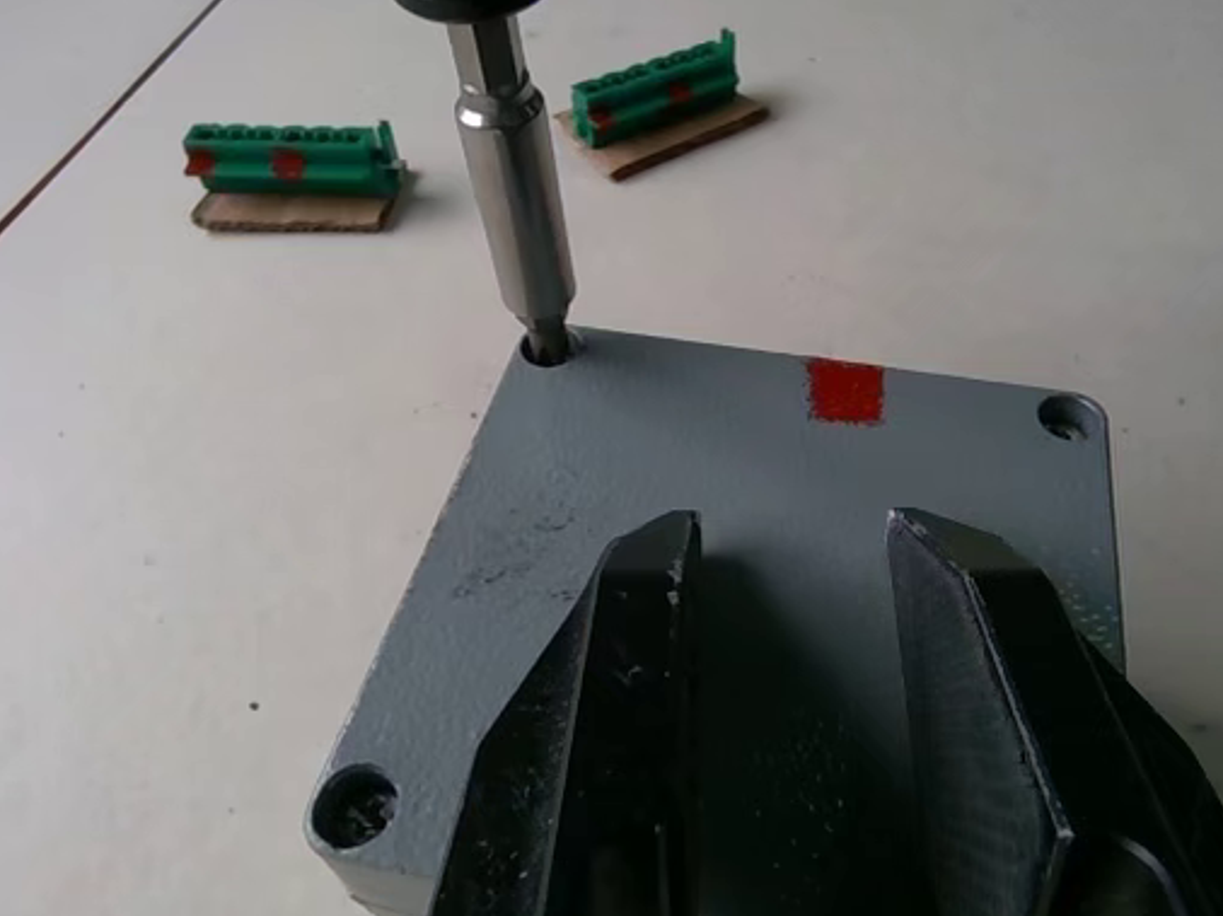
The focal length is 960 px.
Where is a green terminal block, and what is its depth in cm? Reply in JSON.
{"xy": [646, 95], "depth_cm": 23.9}
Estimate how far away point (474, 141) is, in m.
0.089
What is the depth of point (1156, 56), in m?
0.274
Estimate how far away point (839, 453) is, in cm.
11.3
